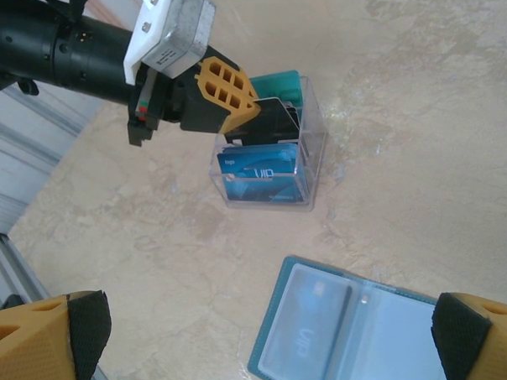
- Which way must you shift to be aligned with the blue card located at (x=306, y=325): left or right? Tell me briefly.
- Right!
- How far is the blue card located at (x=306, y=325) in front of your fingers, counting only the gripper's forward direction? Tell me briefly.
- It's 12.4cm.
